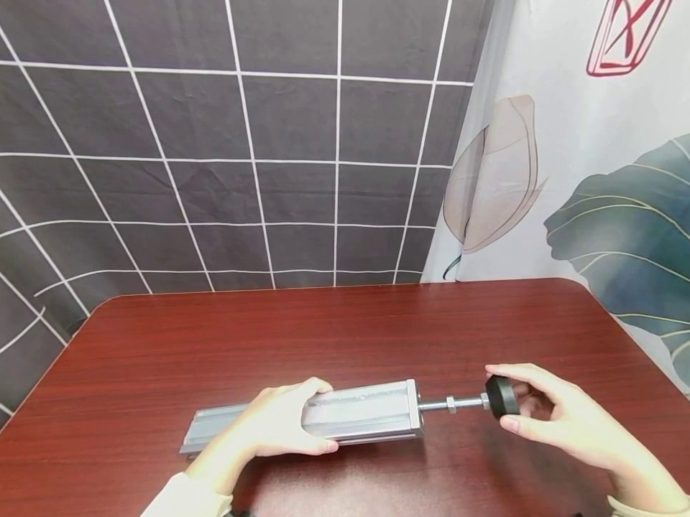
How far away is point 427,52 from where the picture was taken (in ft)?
1.380

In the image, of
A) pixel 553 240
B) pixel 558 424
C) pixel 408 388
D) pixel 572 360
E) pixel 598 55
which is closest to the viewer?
pixel 558 424

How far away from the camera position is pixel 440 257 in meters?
0.676

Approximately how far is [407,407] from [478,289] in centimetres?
41.2

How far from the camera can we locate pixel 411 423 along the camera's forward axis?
1.167ft

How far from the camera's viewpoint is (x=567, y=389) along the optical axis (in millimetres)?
323

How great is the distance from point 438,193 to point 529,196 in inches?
6.18

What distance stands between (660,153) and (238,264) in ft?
2.436

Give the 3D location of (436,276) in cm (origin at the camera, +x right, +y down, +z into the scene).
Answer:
(19.4, 4.1, 70.5)

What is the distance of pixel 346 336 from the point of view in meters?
0.605

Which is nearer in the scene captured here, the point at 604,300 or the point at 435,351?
the point at 435,351

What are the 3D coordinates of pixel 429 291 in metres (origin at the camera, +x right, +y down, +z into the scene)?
(0.180, 0.078, 0.708)

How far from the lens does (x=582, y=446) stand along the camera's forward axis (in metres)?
0.297

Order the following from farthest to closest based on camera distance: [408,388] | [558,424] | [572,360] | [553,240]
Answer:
1. [553,240]
2. [572,360]
3. [408,388]
4. [558,424]

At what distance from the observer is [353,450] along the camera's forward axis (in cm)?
45.8

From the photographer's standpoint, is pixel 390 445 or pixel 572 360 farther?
pixel 572 360

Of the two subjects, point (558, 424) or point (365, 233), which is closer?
point (558, 424)

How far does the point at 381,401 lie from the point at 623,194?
0.557 m

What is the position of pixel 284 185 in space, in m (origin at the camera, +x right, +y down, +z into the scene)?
(-0.095, -0.129, 0.542)

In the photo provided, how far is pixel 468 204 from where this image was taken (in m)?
0.619

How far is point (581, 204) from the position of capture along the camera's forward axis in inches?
23.25

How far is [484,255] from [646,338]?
30.1 cm

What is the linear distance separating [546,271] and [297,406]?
599mm
